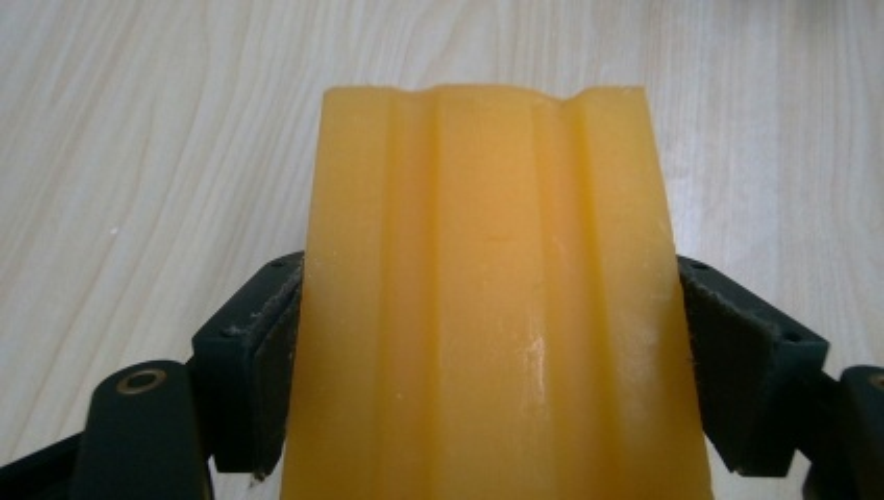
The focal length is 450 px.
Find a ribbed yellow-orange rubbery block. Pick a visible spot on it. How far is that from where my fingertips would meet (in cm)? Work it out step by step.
Where the fingertips would meet: pixel (480, 280), depth ≈ 11.4 cm
Ribbed yellow-orange rubbery block: pixel (495, 380), depth ≈ 7.2 cm
Ahead = object depth − fingertip depth = 7.2 − 11.4 = -4.2 cm
Right of the fingertips ≈ -0.1 cm
Down from the fingertips ≈ 1.3 cm
Straight-line distance = √(ahead² + right² + down²) = √((-4.2)² + (-0.1)² + 1.3²) = 4.4 cm
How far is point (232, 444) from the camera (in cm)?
6.7
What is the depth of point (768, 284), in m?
0.169
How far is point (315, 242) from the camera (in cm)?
8.0
